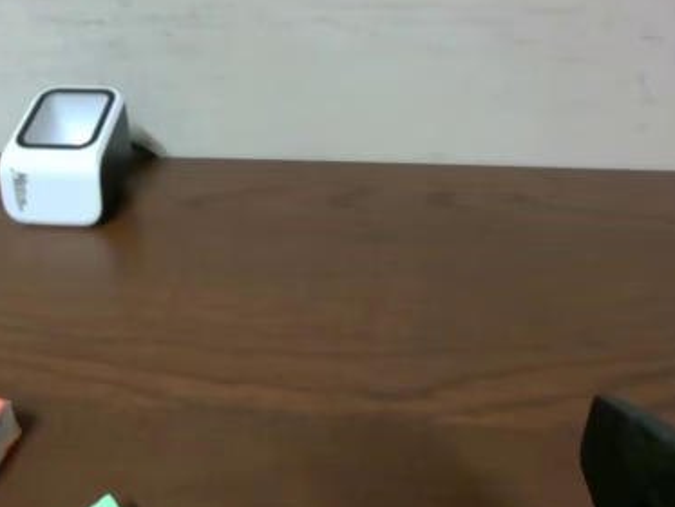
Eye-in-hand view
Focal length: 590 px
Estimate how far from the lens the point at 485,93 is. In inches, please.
22.6

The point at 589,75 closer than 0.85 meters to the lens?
yes

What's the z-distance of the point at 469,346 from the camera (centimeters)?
37.4

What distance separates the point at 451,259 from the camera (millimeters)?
460

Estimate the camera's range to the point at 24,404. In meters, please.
0.313

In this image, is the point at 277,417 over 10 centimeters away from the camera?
yes

